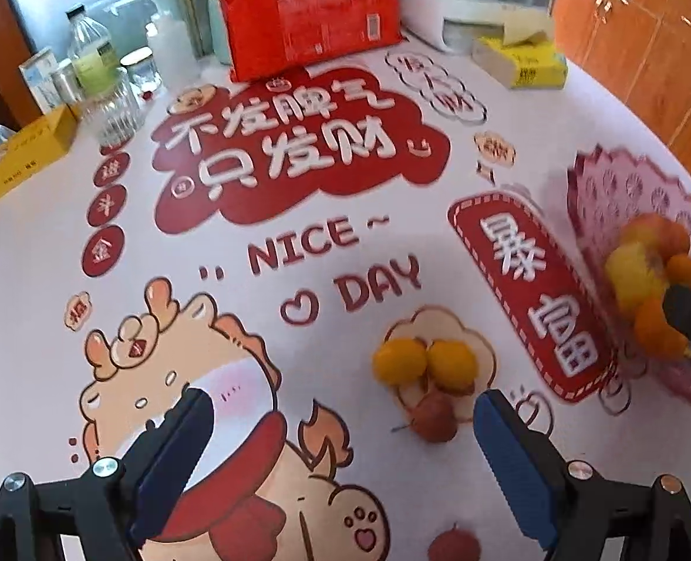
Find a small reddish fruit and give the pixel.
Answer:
(433, 418)

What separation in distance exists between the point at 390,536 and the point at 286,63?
547mm

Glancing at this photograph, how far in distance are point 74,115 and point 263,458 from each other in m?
0.60

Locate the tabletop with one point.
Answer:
[46,274]

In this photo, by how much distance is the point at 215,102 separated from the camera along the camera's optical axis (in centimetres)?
42.8

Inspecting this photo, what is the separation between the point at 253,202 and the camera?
0.33 m

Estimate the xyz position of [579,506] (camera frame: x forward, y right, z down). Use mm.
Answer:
(55, 51, 48)

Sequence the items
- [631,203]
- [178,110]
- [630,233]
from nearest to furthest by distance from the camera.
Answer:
[630,233] → [631,203] → [178,110]

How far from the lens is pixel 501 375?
9.64 inches

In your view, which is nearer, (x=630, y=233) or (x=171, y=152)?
(x=630, y=233)

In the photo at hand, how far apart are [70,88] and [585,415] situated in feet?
2.54

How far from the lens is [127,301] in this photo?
277mm

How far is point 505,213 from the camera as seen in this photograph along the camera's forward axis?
324 millimetres

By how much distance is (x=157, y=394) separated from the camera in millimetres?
237

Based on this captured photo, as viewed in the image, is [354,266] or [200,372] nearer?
[200,372]

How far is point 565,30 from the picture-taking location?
1.45 metres

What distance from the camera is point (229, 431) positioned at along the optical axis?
0.23m

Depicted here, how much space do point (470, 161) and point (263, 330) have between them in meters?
0.28

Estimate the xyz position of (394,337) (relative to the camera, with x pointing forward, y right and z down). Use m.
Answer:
(0.261, 0.036, 0.041)
